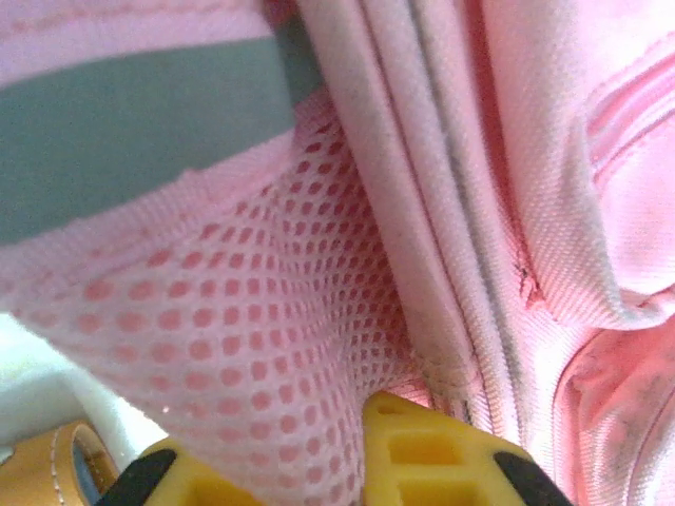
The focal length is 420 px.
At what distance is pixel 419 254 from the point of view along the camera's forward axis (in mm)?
79

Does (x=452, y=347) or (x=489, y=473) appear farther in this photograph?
(x=452, y=347)

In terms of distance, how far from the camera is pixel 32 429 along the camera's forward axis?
0.344 ft

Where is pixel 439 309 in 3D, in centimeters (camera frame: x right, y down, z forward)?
(2.2, 1.1, 8.4)

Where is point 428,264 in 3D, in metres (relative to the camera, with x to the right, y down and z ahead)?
(0.019, 0.001, 0.080)

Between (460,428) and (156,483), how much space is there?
4.9 centimetres

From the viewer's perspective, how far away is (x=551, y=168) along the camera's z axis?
3.55 inches

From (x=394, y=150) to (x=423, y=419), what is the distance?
0.158ft

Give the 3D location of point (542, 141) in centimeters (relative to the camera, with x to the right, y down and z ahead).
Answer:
(4.5, -2.4, 8.8)

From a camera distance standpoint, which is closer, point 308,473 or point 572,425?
point 308,473

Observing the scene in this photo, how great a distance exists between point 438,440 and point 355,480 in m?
0.018

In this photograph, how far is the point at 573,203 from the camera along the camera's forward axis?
93mm

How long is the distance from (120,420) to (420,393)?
0.081m

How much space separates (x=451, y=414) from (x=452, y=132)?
0.202 ft

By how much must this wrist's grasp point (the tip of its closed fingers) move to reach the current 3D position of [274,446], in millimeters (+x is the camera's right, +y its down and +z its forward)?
(-8, -10, -41)

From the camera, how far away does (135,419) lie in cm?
11.4

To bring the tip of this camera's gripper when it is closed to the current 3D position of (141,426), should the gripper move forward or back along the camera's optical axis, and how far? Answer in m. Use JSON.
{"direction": "forward", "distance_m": 0.021}

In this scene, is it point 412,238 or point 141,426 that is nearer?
point 412,238

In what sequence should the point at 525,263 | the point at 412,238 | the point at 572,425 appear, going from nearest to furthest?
the point at 412,238 < the point at 525,263 < the point at 572,425

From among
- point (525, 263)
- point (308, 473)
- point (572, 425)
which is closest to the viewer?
point (308, 473)

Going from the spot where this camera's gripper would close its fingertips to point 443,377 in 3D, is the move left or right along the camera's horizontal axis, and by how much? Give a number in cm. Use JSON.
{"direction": "right", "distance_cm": 2.5}

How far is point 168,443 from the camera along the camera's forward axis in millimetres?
67

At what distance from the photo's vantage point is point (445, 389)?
9.4cm

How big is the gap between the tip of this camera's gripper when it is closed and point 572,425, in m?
0.081

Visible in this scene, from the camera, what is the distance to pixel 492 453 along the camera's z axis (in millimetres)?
64

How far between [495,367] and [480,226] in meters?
0.032

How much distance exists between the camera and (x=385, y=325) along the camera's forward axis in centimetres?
9.3
